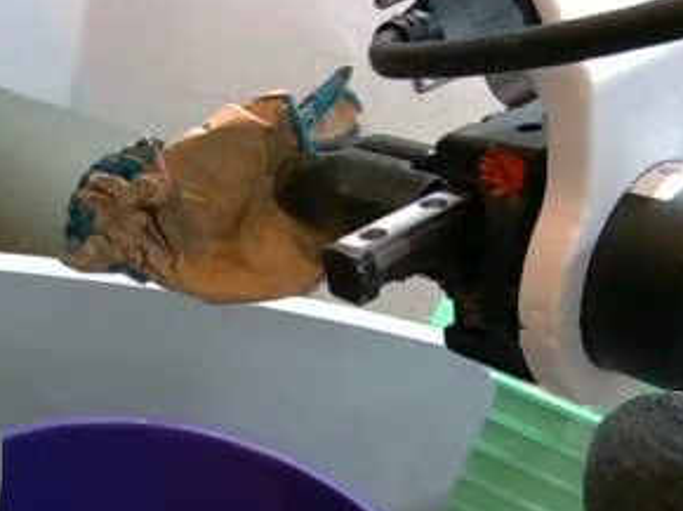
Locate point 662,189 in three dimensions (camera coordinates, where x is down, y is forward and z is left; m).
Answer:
(-0.012, 0.187, -0.060)

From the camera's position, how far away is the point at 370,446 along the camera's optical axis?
0.650m

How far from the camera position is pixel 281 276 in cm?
29.5

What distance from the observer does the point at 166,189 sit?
294mm

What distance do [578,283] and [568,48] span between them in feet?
0.168

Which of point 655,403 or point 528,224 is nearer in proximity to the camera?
point 655,403

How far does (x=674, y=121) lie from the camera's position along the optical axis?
0.631 feet

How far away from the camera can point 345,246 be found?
0.655 ft

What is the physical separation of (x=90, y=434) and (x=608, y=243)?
1.291ft

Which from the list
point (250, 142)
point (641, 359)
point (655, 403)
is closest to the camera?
point (655, 403)

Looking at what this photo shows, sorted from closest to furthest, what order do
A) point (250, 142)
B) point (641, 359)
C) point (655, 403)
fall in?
point (655, 403)
point (641, 359)
point (250, 142)

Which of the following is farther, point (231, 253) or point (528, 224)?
point (231, 253)

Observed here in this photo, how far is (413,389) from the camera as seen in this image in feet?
2.122

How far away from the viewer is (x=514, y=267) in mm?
206

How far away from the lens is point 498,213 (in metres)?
0.205

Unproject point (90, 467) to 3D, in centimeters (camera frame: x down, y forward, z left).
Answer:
(12.1, 52.2, 14.2)

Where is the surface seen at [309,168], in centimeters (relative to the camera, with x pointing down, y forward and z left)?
(-2.5, 27.8, 0.9)

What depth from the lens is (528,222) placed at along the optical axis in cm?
20.2

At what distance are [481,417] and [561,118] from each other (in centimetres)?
50.9

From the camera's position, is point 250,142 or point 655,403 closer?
point 655,403

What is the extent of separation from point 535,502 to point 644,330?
0.727 metres

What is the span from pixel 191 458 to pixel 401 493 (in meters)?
0.187

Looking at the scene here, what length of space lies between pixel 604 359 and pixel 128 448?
38.5cm
